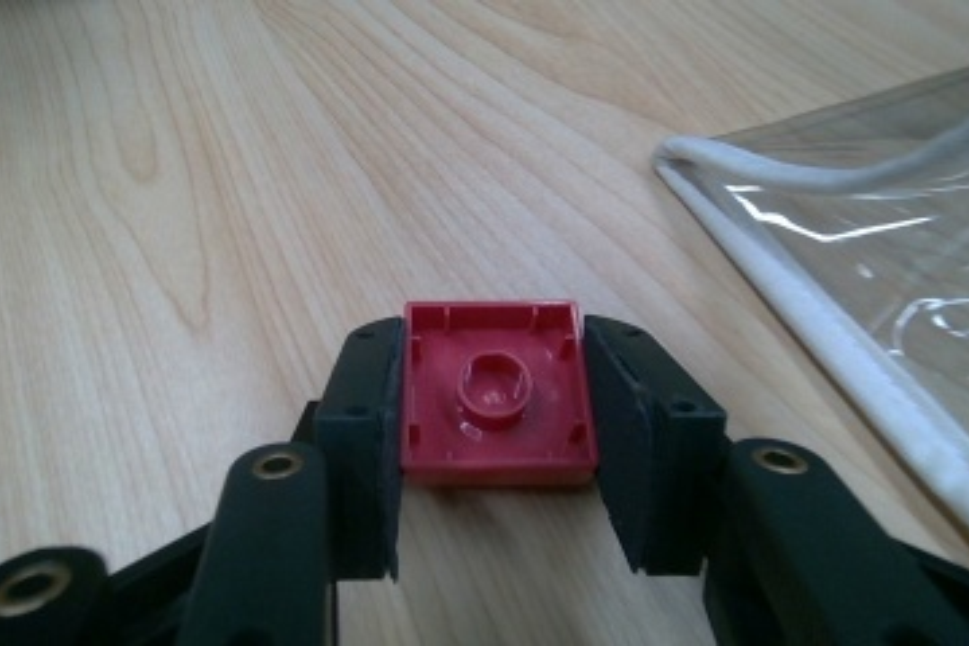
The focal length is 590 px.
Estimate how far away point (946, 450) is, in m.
0.102
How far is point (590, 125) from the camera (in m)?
0.156
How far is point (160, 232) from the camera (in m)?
0.136
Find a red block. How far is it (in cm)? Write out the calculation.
Location: (496, 394)
Edges: (499, 302), (499, 485)
Apparent span = 485 - 302 = 183 px
Real span ~ 2.9 cm
Distance from the camera = focal length * real span / apparent span = 590 * 2.9 / 183 = 9.3 cm
